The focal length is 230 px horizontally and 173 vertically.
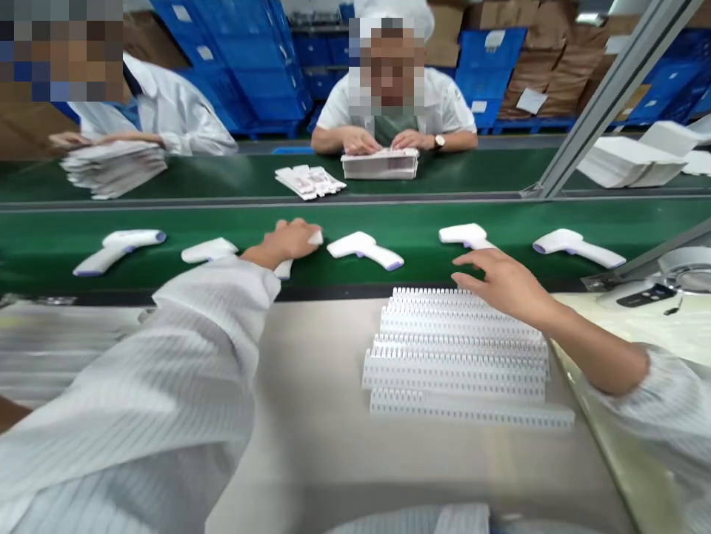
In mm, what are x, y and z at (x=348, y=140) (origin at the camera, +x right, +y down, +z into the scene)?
(-16, -437, 611)

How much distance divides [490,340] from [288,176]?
0.71 m

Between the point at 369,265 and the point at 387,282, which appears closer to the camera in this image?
the point at 387,282

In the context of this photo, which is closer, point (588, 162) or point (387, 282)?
point (387, 282)

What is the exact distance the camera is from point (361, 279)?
44.1 centimetres

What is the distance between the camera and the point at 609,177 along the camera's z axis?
46.5 centimetres

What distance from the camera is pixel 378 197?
1.999ft

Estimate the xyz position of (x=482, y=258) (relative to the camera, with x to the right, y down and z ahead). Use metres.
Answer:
(0.159, -0.014, 0.264)

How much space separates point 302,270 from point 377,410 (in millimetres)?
335

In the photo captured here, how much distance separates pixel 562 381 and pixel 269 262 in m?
0.46

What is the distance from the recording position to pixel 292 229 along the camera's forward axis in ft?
1.47

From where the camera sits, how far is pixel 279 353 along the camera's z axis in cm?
36.1

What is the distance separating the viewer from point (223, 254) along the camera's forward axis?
1.683 ft

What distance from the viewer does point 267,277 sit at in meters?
0.32

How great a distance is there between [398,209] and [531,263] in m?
0.36

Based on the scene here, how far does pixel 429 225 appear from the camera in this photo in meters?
0.57

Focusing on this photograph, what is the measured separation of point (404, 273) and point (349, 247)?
0.13m

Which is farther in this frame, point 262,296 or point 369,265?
point 369,265

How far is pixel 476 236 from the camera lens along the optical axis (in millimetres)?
420

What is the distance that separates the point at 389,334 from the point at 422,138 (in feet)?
2.30

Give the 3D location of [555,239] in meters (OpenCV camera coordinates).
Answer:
(0.390, -0.072, 0.378)
